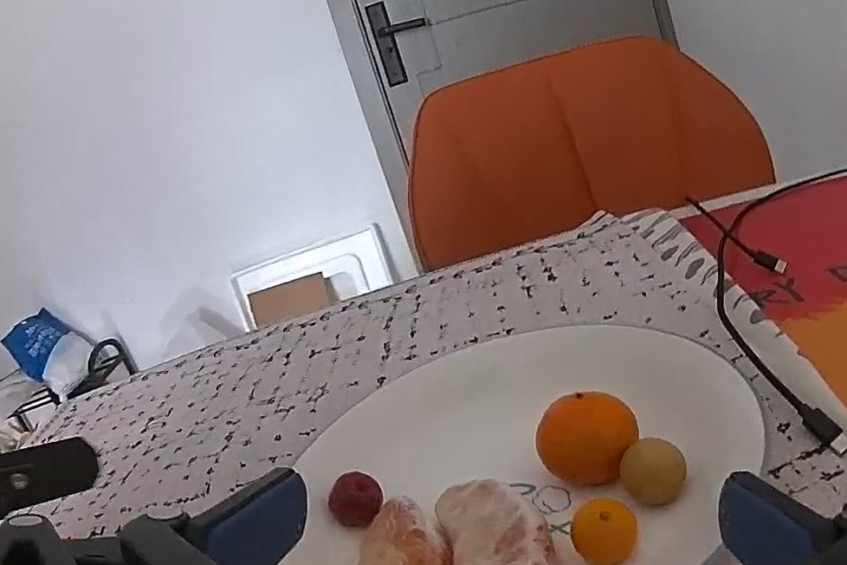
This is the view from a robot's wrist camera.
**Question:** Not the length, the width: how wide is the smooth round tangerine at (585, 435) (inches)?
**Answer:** 1.5 in

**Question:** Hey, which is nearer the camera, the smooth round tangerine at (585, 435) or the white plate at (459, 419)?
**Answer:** The smooth round tangerine

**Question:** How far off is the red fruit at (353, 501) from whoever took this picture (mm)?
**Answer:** 270 mm

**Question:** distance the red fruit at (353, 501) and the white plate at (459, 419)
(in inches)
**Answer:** 2.9 in

